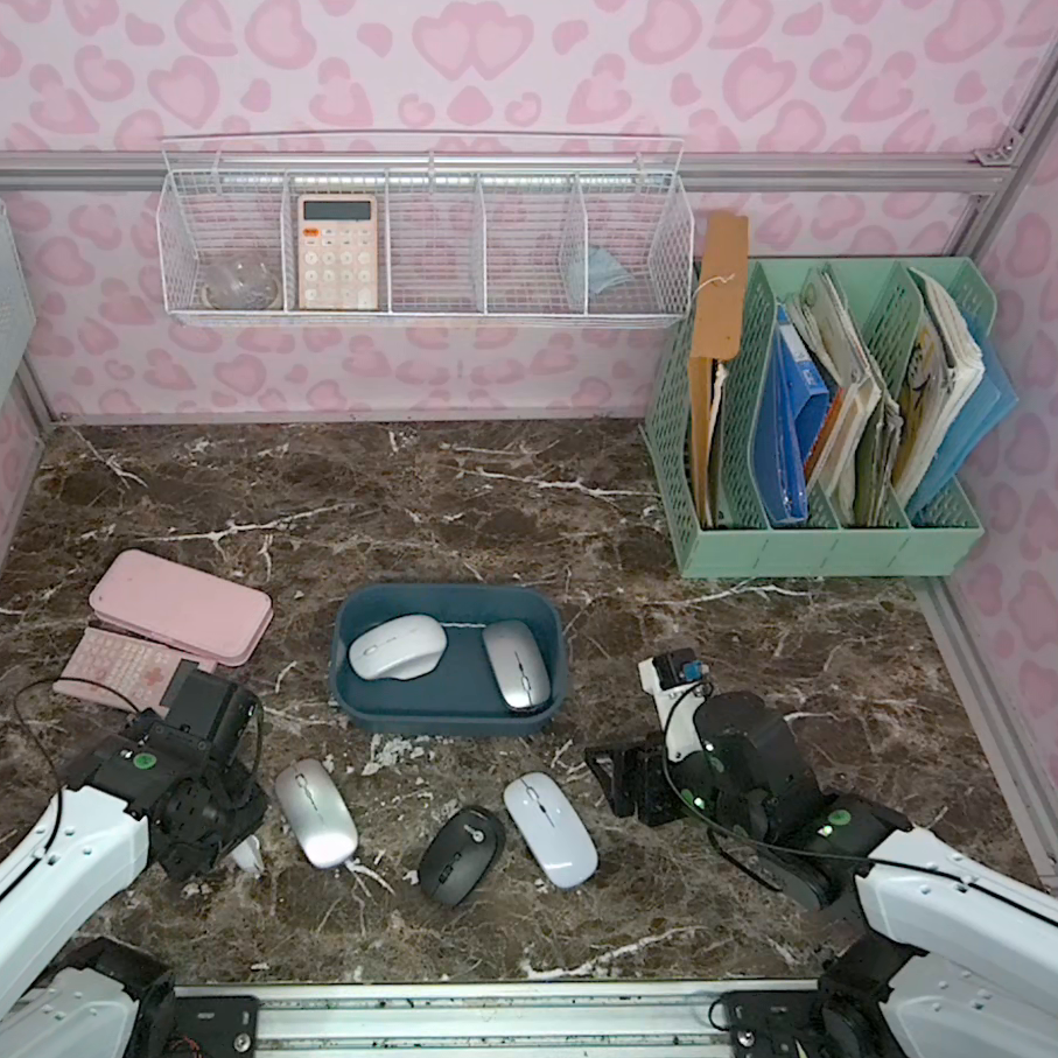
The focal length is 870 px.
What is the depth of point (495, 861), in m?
0.837
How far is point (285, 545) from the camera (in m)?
1.096
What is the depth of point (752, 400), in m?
1.018
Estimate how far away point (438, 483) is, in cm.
116.2
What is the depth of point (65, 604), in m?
1.044
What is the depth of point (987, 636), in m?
1.050
